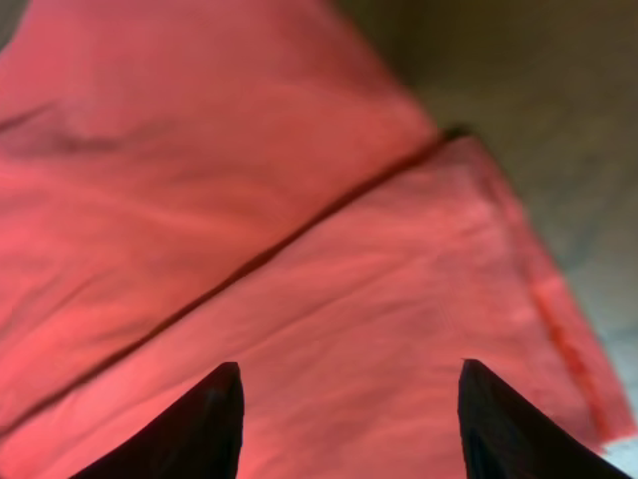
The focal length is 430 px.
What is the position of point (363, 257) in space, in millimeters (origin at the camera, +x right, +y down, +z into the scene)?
(22, 9, 211)

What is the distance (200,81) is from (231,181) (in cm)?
5.2

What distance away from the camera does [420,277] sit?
0.203 m

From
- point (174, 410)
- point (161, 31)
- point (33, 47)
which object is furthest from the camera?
point (33, 47)

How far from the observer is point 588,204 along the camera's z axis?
17.1 cm

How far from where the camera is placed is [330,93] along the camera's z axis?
199mm

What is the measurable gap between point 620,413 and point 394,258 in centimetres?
12.3

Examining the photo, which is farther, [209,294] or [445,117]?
[209,294]

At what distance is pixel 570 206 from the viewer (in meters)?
0.174

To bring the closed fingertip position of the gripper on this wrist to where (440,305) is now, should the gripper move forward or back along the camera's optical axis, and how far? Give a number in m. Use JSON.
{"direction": "forward", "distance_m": 0.108}

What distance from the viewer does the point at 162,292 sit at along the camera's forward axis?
0.847 ft

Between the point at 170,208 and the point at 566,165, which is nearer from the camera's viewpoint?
the point at 566,165

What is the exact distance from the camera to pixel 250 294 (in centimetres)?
23.7

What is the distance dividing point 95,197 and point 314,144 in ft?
0.460

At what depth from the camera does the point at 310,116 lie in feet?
0.671

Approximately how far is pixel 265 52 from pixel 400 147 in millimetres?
79

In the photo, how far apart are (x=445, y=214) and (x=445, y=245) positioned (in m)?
0.014

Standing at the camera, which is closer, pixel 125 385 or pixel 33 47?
pixel 33 47

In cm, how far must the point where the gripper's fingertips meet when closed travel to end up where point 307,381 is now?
14.9

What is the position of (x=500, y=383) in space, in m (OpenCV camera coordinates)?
(0.034, 0.027, 0.078)

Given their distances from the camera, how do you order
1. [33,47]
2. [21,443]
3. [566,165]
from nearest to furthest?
[566,165]
[33,47]
[21,443]

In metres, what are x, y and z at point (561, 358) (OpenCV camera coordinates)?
(0.110, 0.054, 0.188)

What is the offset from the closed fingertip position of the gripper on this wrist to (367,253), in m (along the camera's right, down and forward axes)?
(0.018, -0.028, 0.115)

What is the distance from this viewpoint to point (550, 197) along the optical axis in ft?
0.576

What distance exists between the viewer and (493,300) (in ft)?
0.634

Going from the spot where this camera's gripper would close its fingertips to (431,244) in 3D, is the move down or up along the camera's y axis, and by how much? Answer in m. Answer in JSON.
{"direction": "up", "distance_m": 0.032}

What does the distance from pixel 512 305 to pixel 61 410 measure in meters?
0.306
